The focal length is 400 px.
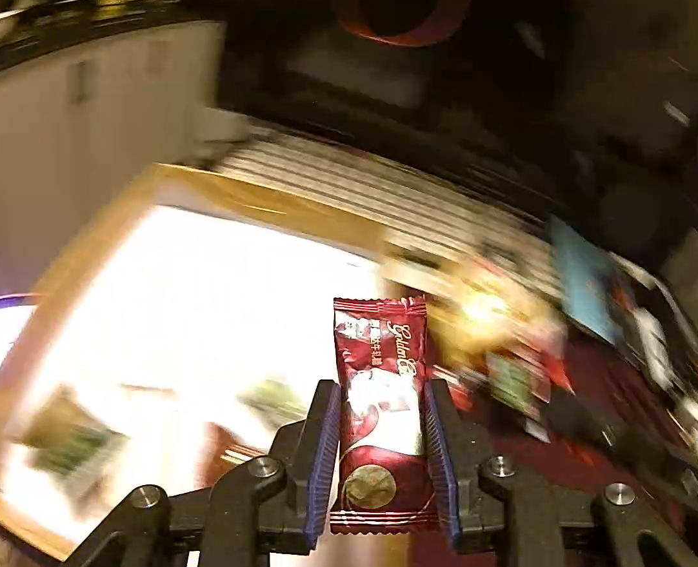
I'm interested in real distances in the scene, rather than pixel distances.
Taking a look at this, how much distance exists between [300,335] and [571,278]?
322 mm

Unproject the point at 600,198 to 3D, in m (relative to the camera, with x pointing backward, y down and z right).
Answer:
(-0.445, -0.114, 0.331)

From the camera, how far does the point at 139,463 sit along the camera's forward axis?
0.189 meters

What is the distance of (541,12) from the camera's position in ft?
1.005

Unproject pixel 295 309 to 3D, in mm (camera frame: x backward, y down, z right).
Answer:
(-312, 20, -43)

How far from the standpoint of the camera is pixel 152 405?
21.8cm

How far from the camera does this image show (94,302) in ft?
0.836

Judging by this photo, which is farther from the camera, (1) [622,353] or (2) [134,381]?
(1) [622,353]

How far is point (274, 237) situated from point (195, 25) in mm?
1392

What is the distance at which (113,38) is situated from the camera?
2.832ft

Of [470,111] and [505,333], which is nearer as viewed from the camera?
[505,333]

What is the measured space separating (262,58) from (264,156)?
123 millimetres

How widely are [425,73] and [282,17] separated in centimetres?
17.2

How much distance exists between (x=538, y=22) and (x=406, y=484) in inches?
17.00

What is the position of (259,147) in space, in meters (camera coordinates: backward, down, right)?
(-0.421, -0.151, -0.102)

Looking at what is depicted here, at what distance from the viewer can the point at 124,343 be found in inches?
9.53

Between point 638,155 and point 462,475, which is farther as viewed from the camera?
point 638,155

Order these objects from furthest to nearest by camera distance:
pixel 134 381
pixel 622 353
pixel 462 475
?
pixel 622 353 → pixel 134 381 → pixel 462 475

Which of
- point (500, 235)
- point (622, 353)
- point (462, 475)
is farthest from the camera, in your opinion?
point (500, 235)

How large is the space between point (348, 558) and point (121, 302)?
0.232 meters

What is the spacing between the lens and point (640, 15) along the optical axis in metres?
0.266

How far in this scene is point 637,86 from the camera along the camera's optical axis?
324 millimetres

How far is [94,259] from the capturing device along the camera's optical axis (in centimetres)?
26.1
